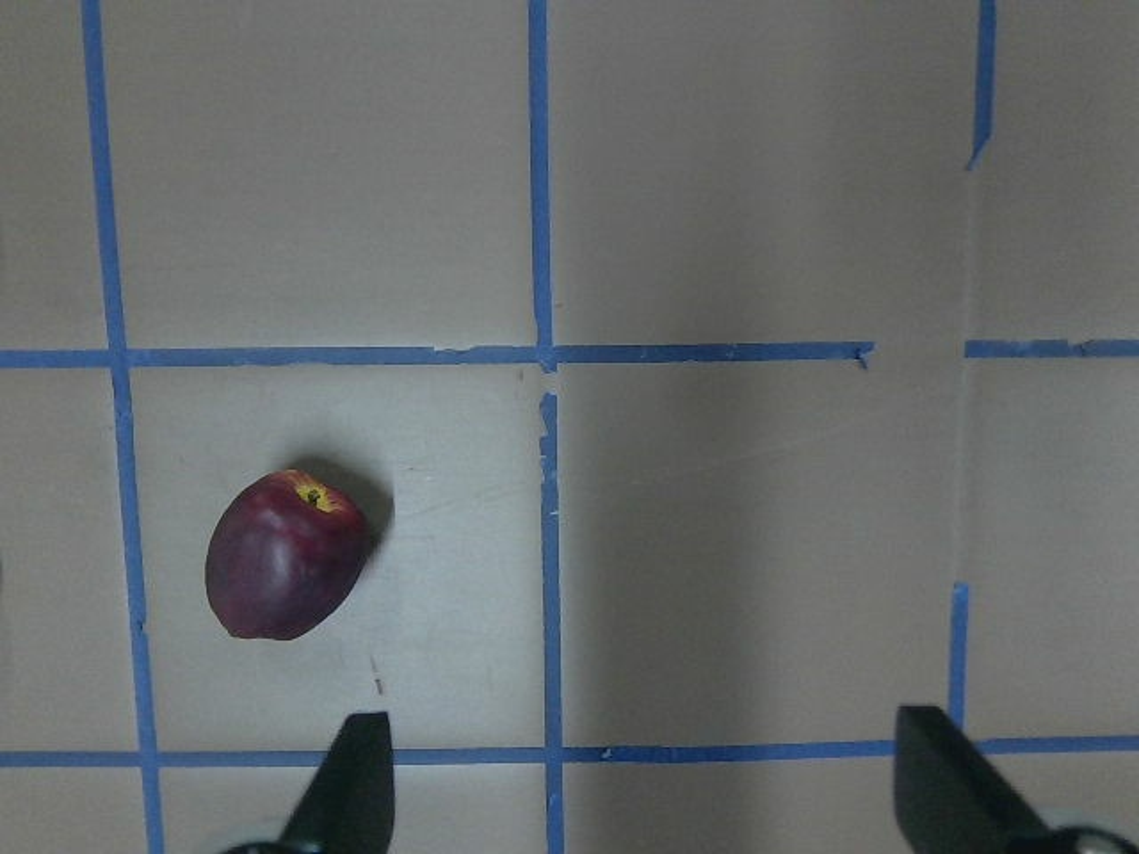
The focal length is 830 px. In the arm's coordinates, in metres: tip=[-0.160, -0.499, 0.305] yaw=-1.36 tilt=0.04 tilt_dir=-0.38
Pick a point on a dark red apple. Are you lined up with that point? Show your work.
Dark red apple: at (290, 543)
Going straight down, the gripper lands at: (589, 486)
Offset right in the picture ~ -0.150 m
Offset up in the picture ~ -0.015 m
Picture right, in the arm's axes = (cos(yaw), sin(yaw)) = (cos(-1.36), sin(-1.36)) = (0.209, -0.978)
Picture up, in the arm's axes = (-sin(yaw), cos(yaw)) = (0.978, 0.209)
Move = offset right * picture right + offset up * picture up = -0.150 * (0.209, -0.978) + (-0.015) * (0.978, 0.209) = (-0.046, 0.144) m
Target = tip + move = (-0.160, -0.499) + (-0.046, 0.144) = (-0.206, -0.355) m
Length of the move = sqrt((-0.046)**2 + 0.144**2) = 0.151 m
Lined up (within 0.02 m)? 0.151 >= 0.02, so no
